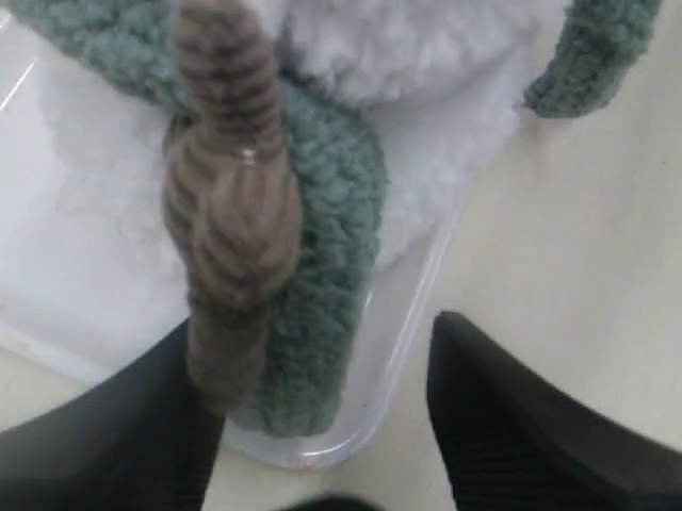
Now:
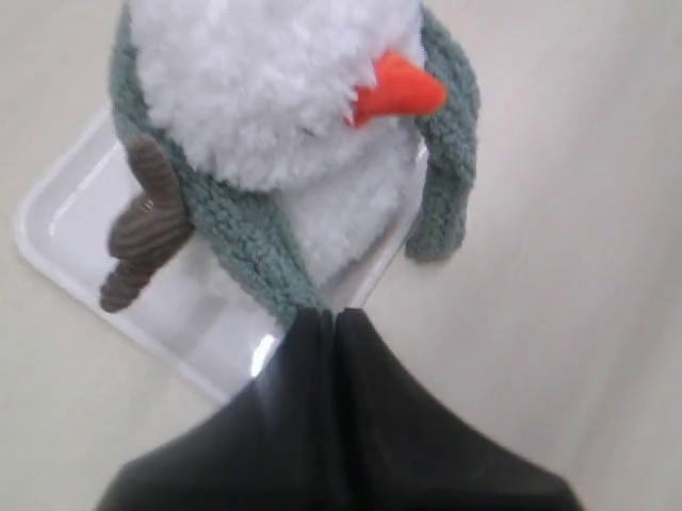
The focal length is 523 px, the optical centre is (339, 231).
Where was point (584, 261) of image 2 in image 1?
out of view
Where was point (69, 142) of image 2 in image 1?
out of view
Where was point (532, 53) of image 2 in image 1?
out of view
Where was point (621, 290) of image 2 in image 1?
out of view
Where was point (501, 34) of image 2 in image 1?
out of view
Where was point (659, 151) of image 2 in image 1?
out of view
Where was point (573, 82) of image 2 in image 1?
out of view
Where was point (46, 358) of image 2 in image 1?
out of view
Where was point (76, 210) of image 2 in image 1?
out of view
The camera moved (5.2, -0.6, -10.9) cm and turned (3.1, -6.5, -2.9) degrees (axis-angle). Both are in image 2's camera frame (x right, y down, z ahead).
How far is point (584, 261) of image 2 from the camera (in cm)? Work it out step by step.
Match in image 1: out of view, so can't triangulate
Estimated depth ≈ 33.0 cm
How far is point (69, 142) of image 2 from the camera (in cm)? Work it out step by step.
Match in image 1: out of view, so can't triangulate
Estimated depth ≈ 34.7 cm
